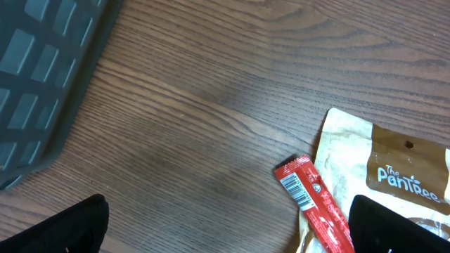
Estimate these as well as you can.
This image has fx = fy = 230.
Input: In this photo, which way should my eyes move to go from the red stick packet at (297, 175) to the brown snack pouch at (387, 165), left or right?
Output: right
Input: If the brown snack pouch is to end up where the red stick packet at (297, 175) is now, must it go right or left in the camera view?
Output: left
